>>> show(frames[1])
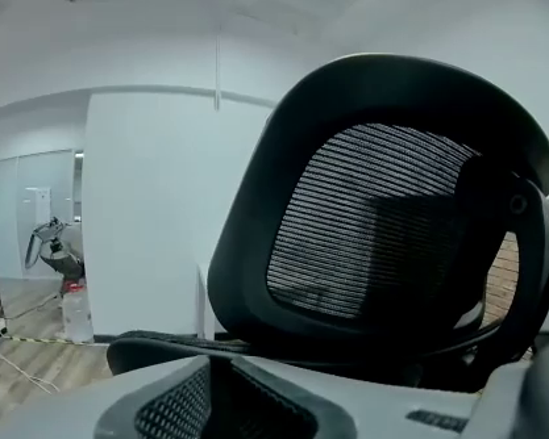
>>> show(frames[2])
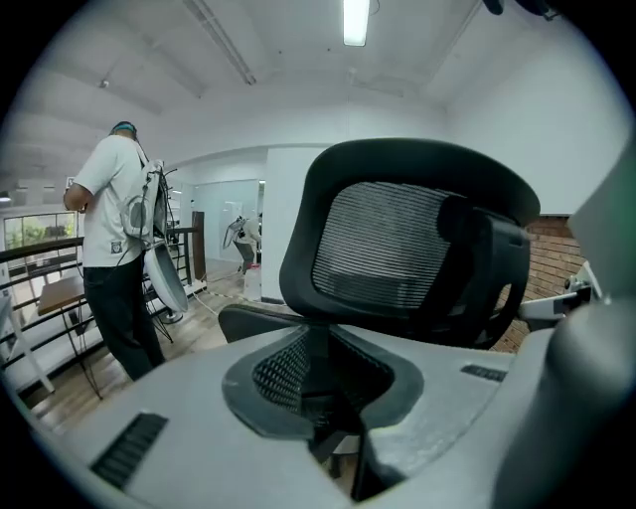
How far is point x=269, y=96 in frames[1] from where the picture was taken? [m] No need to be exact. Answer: 1.7
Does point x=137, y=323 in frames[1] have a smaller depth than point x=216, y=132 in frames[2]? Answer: yes
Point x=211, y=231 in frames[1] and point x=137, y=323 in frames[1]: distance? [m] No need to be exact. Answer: 1.0
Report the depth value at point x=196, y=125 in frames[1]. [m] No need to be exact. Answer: 1.5
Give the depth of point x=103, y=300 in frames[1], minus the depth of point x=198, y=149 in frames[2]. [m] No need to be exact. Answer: -0.6
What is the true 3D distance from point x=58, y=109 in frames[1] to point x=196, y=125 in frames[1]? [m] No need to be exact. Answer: 2.7
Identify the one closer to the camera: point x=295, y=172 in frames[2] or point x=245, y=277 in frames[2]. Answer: point x=295, y=172 in frames[2]
